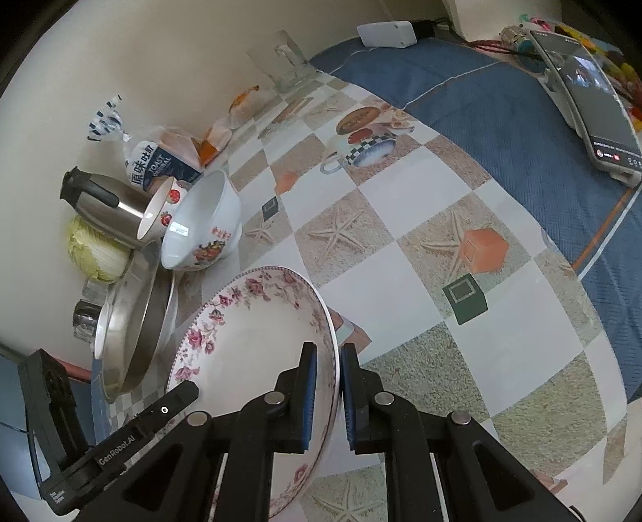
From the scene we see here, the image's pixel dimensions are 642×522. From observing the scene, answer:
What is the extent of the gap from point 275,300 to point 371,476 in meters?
0.14

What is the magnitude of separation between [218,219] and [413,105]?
0.22m

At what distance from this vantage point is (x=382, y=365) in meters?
0.13

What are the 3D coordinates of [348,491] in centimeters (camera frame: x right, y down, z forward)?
(1.6, 14.0, 10.4)

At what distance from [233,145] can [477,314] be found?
438mm

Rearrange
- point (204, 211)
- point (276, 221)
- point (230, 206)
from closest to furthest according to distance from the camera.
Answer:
point (230, 206)
point (276, 221)
point (204, 211)

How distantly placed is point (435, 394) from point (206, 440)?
4.44 inches

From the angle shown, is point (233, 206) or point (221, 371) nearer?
point (221, 371)

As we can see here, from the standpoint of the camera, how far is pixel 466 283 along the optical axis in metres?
0.12

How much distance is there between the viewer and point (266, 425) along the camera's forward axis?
61 mm

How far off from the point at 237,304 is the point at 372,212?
13.0 centimetres

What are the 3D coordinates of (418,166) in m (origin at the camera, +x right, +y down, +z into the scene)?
(0.074, -0.074, 0.174)

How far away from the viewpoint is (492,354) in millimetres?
102

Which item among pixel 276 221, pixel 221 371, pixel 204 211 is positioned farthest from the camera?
pixel 204 211

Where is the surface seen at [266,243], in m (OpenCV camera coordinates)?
(-0.050, -0.017, 0.228)

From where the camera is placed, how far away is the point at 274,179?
0.877 ft

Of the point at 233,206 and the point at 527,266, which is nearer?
the point at 527,266

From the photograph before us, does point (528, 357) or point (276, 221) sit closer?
point (528, 357)

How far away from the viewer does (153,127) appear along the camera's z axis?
14.00 inches

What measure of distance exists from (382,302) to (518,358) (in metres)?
0.09

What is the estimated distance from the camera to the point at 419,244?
151 mm

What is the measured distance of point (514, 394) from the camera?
86 mm

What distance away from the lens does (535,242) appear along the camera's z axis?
0.11 m
